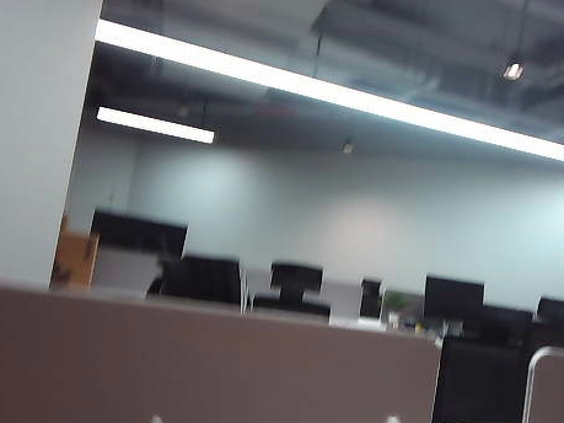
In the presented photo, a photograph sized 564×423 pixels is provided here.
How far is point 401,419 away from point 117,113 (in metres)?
5.778

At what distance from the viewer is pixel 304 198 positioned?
6.188 m

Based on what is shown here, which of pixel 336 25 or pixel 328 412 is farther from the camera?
pixel 336 25

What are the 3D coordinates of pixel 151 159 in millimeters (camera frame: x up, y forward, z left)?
(583, 6415, 1449)

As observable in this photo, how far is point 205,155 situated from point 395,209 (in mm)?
2198

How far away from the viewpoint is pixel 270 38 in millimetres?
4770

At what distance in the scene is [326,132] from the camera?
6.285 metres

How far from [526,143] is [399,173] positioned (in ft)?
5.782

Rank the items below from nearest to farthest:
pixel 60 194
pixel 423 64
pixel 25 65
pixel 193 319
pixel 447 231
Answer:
pixel 193 319
pixel 25 65
pixel 60 194
pixel 423 64
pixel 447 231

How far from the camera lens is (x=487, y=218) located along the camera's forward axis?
5.857 metres

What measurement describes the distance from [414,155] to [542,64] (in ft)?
5.753

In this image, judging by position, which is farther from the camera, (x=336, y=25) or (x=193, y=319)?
(x=336, y=25)

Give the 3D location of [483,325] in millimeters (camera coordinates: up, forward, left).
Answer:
(-518, 2469, -917)

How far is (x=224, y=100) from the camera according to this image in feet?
21.202

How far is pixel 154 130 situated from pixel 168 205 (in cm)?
85.9

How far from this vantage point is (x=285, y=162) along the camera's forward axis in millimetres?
6283

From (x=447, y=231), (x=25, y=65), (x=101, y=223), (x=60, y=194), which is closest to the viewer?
(x=25, y=65)

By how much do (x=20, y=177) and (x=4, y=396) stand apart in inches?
72.68

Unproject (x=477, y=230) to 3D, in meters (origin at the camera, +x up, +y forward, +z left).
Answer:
(-0.203, 5.838, -2.095)

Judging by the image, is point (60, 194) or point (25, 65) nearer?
point (25, 65)

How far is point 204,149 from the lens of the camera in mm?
6382

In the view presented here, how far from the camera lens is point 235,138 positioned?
6376mm

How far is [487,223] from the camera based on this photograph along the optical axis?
5.845 metres
